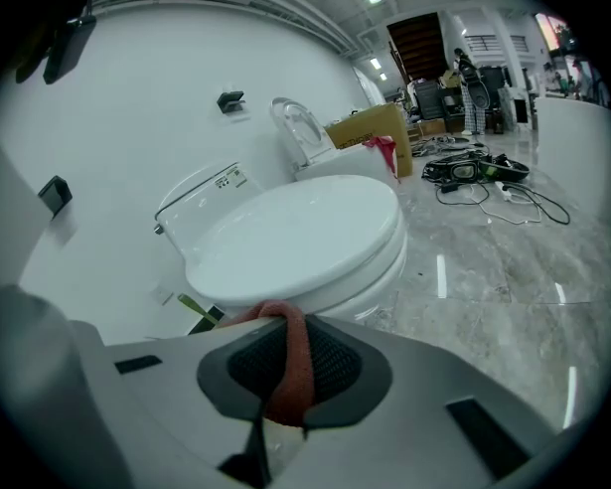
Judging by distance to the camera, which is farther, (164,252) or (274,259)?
(164,252)

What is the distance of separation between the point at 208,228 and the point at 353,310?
19.82 inches

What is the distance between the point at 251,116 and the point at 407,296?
1381 millimetres

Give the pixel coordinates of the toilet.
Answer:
[302,239]

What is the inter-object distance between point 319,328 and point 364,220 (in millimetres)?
97

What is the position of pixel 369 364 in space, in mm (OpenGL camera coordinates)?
(26, -49, -50)

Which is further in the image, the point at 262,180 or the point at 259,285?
the point at 262,180

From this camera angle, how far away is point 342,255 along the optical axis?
107 millimetres

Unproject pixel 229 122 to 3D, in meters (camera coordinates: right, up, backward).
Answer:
(-0.485, 0.790, -0.741)

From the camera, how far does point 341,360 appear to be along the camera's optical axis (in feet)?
0.215

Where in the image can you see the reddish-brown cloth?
[287,371]

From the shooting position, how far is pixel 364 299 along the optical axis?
0.119 meters

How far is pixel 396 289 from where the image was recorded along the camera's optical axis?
482mm

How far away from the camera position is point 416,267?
0.505 meters

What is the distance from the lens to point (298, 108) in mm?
844

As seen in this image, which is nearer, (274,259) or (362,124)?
(274,259)

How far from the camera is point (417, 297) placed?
42.2 cm

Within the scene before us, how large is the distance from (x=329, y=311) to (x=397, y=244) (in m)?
0.086

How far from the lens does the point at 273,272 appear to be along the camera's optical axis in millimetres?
123
